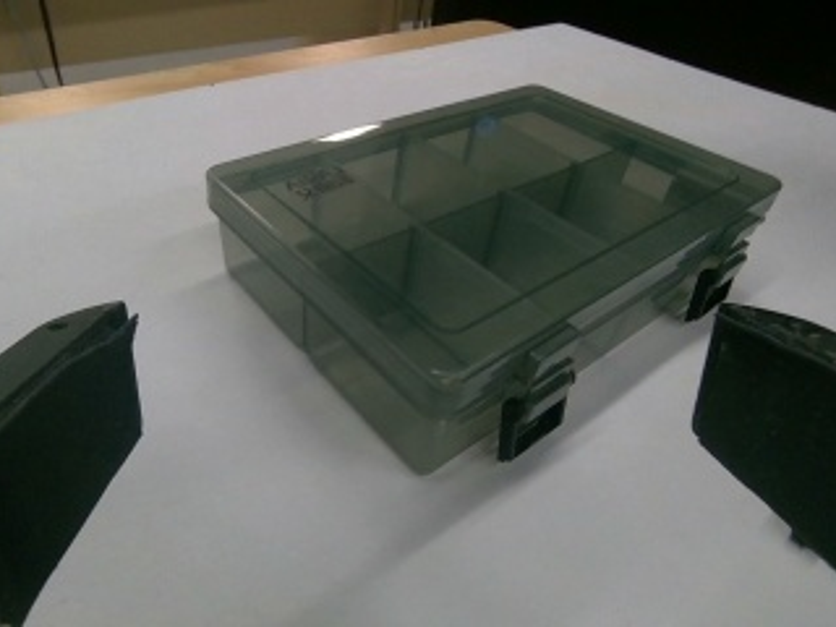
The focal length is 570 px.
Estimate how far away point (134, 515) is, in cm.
15.9
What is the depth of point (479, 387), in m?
0.150
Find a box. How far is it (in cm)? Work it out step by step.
Position in the image: (523, 236)
Endpoints: (285, 333), (769, 202)
Apparent size = sqrt((769 - 285)^2 + (333 - 202)^2) = 501 px
Real size: about 20.3 cm
Depth = focal length * real size / apparent size = 570 * 20.3 / 501 = 23.1 cm
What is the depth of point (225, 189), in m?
0.207
